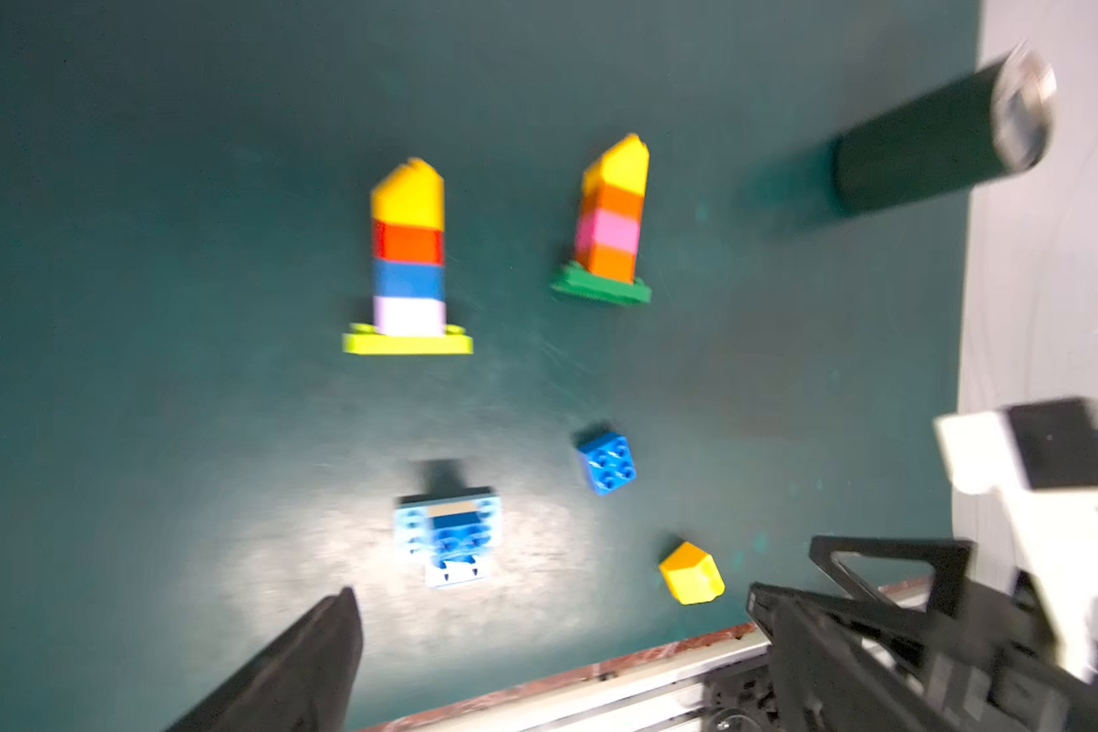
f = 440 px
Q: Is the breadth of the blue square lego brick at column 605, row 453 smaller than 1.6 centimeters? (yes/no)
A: No
